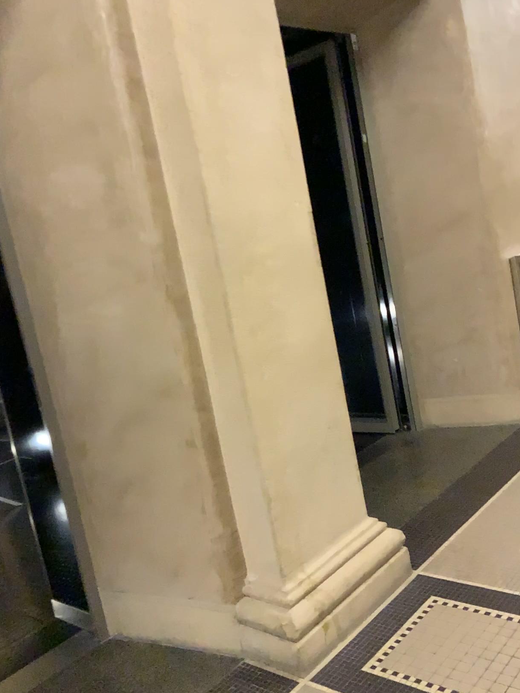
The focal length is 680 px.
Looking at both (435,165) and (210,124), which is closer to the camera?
(210,124)

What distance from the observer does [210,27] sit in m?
2.20

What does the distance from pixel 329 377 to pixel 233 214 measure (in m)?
0.72

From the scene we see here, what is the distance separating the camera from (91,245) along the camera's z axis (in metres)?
2.31

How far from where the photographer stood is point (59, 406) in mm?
2552

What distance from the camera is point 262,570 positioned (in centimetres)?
239

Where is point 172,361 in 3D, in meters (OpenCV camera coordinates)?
(-0.29, 0.05, 2.28)

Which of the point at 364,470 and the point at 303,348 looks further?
the point at 364,470

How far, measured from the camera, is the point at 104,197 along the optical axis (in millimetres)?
2245

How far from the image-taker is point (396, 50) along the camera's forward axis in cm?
406

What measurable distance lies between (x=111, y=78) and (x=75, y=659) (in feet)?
6.86

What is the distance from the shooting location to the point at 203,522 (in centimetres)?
237

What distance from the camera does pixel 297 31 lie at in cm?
402

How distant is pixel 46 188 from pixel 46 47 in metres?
0.46

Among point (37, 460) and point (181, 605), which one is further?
point (37, 460)

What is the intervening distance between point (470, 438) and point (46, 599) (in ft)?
8.26

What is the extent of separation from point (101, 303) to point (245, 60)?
973mm

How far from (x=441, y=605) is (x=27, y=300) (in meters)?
1.85

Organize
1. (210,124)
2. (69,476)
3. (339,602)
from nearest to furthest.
(210,124), (339,602), (69,476)

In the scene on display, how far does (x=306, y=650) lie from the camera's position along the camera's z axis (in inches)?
89.0

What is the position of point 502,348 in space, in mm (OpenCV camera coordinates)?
(1487, 12, 4232)

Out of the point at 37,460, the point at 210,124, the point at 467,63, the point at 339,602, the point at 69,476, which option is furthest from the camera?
the point at 467,63

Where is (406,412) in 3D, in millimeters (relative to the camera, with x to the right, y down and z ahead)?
(975, 441, 4598)
